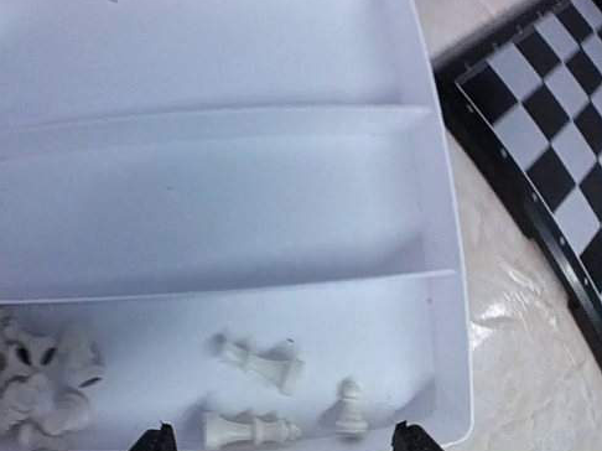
Comparing how far the spot at [584, 76] and the spot at [455, 383] are from the camera, the farther is the spot at [584, 76].
The actual distance between the spot at [78, 159] and the spot at [455, 383] is close to 8.7 inches.
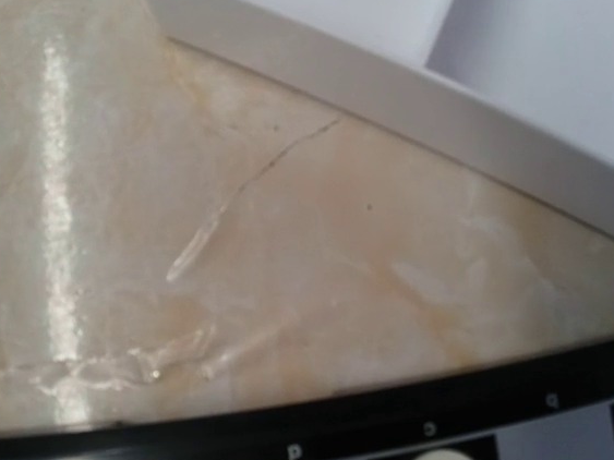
Comparing how far the spot at [533, 426] and the spot at [220, 123] are from the camera, the farther is the spot at [220, 123].
The actual distance between the spot at [501, 191] and the spot at [63, 389] is close to 5.3 inches.
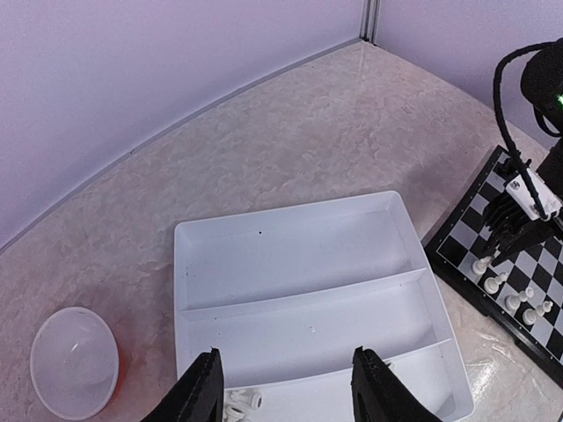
Comparing how far the spot at [105, 251] and the spot at [239, 350] are from the camera, the farther is the spot at [105, 251].
The actual distance between the spot at [326, 98] and the spot at [438, 208] is close to 10.9 inches.
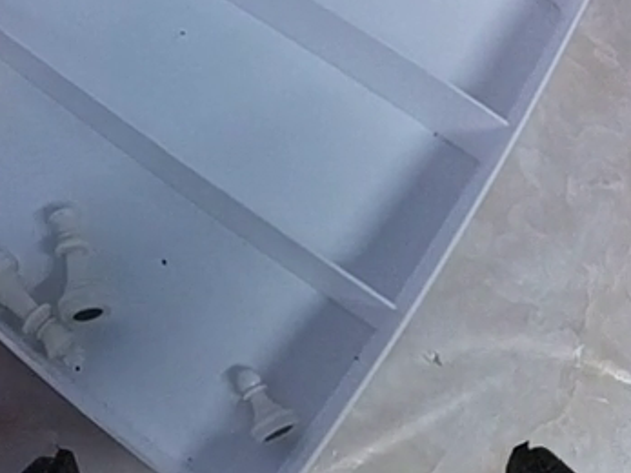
The actual distance between the spot at [428, 326] and the spot at [253, 135] is close to 3.8 inches.
